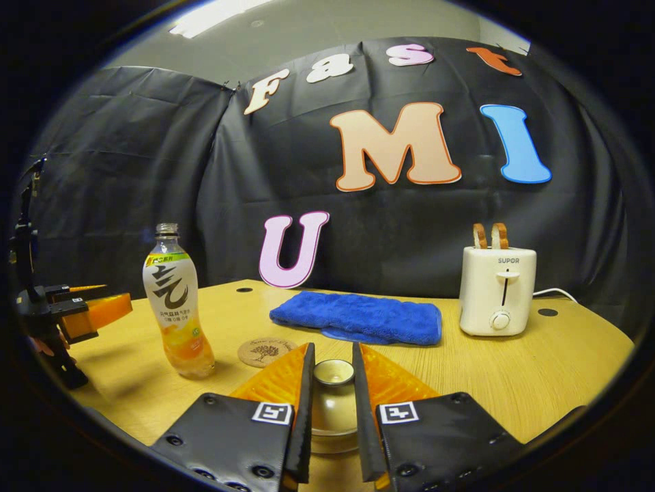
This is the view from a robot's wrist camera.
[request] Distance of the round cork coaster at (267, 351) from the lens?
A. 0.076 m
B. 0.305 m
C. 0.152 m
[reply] B.
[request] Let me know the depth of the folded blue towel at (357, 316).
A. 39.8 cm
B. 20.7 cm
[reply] A.
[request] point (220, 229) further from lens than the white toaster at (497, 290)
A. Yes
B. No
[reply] A.
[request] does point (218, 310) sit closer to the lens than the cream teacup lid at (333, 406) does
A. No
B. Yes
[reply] A.
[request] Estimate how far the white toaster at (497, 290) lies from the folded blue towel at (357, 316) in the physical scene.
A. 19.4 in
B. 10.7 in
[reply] B.
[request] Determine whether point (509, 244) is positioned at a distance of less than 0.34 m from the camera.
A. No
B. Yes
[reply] A.
